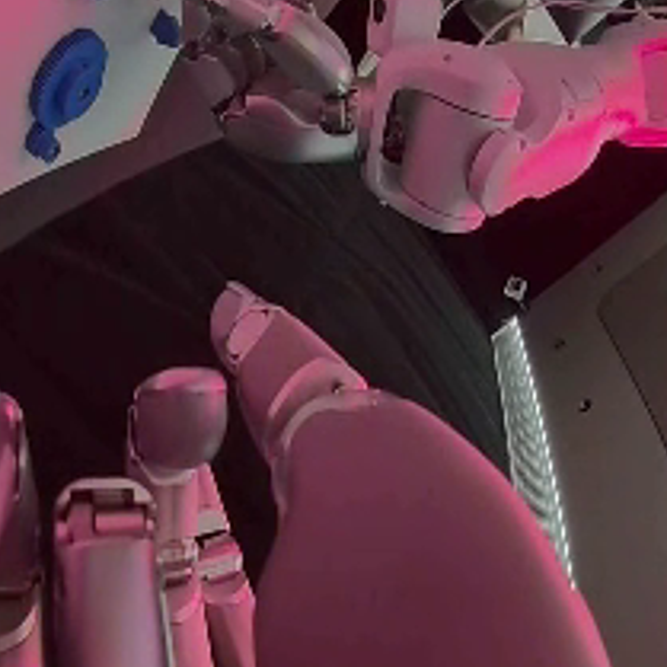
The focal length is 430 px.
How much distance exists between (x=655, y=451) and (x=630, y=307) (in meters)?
0.854

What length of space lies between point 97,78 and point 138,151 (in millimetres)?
212

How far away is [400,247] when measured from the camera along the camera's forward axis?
96.57 inches

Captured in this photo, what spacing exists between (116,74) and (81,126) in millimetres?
44

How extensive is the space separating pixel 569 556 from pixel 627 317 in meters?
1.185

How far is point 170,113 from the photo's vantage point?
0.470m

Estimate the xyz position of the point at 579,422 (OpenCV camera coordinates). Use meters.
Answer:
(1.203, 0.293, 1.909)

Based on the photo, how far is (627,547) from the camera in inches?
52.67

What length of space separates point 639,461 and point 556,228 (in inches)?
61.40

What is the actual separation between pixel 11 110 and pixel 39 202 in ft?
0.416

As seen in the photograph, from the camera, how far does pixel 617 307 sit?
2193mm

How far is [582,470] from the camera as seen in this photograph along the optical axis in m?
1.723

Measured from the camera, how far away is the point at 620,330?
2.068 m

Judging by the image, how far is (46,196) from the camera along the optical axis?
1.097ft

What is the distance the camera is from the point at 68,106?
24.8 centimetres

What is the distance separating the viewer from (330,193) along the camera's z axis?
203.4 cm

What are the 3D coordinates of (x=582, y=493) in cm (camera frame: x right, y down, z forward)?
(109.5, 49.8, 165.1)

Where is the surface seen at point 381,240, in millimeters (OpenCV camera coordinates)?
(249, -389, 2261)
